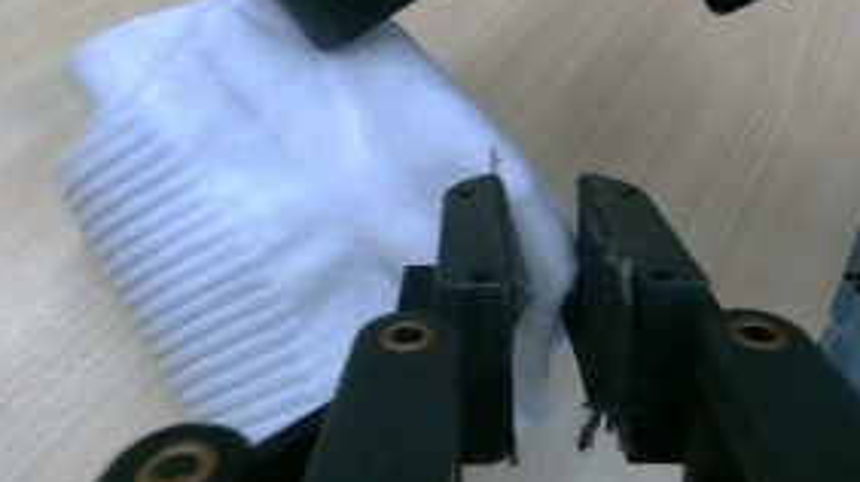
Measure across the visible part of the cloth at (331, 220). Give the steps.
Actual size: about 6.8 cm
Opposite edges: (140, 331), (494, 126)
Apparent size = sqrt((494 - 140)^2 + (331 - 126)^2) = 409 px
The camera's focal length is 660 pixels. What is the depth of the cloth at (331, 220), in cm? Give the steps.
Distance = focal length * actual size / apparent size = 660 * 6.8 / 409 = 11.0 cm
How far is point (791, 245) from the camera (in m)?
0.22
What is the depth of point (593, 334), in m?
0.09
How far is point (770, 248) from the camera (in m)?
0.21
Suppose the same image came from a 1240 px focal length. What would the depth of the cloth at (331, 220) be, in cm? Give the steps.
Distance = focal length * actual size / apparent size = 1240 * 6.8 / 409 = 20.6 cm
